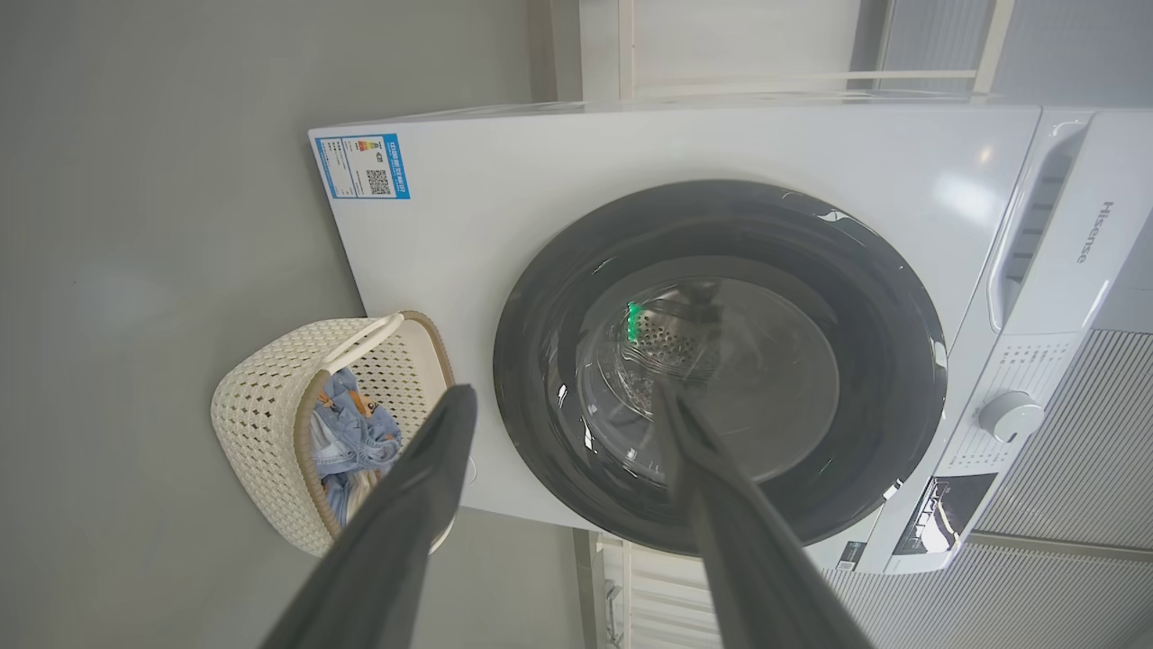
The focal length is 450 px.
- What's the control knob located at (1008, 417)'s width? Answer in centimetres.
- 5.1 cm
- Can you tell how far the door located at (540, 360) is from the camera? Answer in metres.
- 0.506 m
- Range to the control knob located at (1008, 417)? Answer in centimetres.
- 43.3 cm
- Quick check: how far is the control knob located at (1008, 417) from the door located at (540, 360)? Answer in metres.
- 0.482 m
